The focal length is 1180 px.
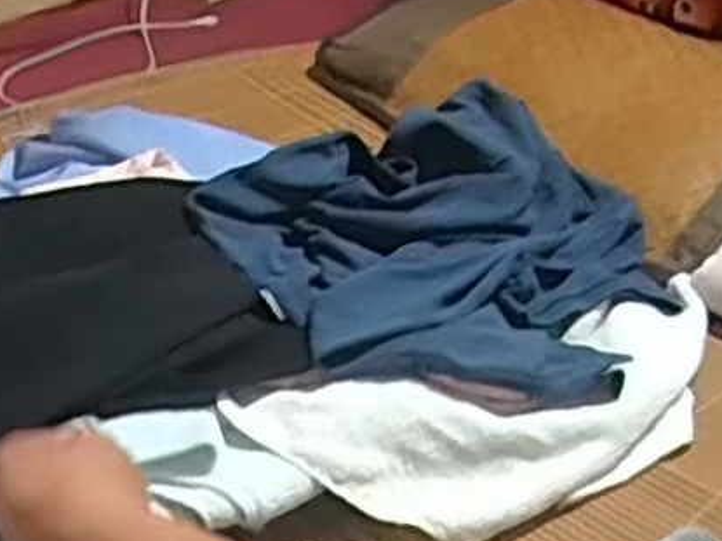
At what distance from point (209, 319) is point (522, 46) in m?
0.56

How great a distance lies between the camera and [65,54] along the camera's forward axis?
1.39 m

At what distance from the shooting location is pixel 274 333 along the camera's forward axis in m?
0.77

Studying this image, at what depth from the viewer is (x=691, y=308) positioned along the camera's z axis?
863 millimetres

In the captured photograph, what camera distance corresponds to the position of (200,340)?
2.478 feet

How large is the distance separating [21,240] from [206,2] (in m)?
0.91

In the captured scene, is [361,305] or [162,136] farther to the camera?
[162,136]

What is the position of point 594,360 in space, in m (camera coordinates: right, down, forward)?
(0.158, 0.062, 0.790)

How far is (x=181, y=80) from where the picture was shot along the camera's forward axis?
1.33 metres

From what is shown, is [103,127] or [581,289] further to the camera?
[103,127]

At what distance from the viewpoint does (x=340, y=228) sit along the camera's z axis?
2.906 feet

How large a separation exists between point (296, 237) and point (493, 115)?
10.91 inches

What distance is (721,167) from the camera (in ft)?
3.21

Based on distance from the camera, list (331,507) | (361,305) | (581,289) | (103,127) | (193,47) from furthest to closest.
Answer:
(193,47)
(103,127)
(581,289)
(361,305)
(331,507)

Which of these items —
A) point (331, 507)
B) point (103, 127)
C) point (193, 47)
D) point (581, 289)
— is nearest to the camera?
point (331, 507)

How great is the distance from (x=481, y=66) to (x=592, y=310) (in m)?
0.42

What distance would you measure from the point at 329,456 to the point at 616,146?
0.48 metres

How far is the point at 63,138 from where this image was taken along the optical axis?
97.9cm

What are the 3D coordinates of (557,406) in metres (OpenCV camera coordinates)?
(0.125, 0.086, 0.742)

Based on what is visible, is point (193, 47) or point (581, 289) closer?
point (581, 289)

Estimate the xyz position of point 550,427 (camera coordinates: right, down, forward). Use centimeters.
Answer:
(11.8, 9.8, 73.0)

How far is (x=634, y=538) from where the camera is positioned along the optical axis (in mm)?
679

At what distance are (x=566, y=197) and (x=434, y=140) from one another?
14.4 cm
